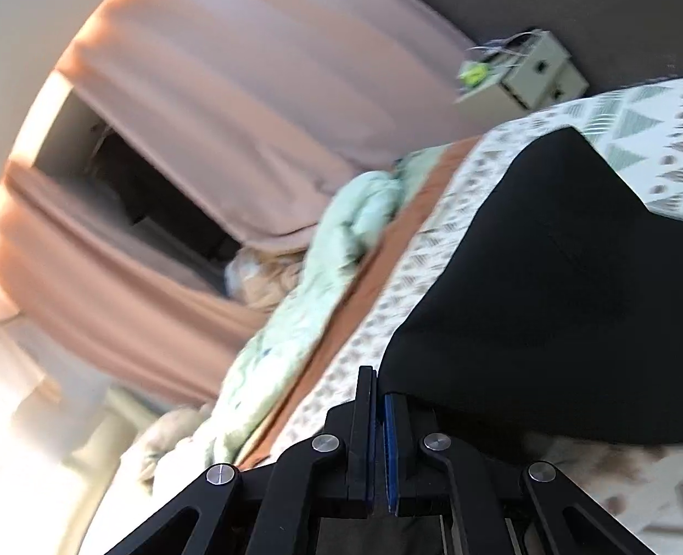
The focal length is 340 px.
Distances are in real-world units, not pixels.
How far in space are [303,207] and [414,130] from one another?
24.02 inches

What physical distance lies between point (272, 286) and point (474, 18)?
1632 millimetres

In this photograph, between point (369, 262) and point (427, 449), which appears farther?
point (369, 262)

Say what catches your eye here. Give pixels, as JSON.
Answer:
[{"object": "black garment", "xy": [591, 296]}]

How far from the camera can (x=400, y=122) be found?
1.400 metres

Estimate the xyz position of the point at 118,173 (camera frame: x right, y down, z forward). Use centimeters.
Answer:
(-133.8, -61.7, 161.9)

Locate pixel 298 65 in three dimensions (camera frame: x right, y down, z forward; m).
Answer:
(-0.211, -0.938, 1.282)

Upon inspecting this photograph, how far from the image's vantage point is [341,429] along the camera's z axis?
0.282ft

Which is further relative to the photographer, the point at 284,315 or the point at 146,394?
the point at 146,394

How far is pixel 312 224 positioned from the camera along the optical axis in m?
1.418

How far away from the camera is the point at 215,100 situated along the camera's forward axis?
1.282 m

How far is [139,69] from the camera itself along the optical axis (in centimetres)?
117.4

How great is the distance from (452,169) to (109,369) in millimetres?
1907

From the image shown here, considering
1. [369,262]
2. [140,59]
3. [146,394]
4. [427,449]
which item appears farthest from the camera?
[146,394]

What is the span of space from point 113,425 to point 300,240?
1402mm

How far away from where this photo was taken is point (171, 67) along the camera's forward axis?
119.8 centimetres

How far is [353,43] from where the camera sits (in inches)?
50.06

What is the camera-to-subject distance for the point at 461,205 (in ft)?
2.024
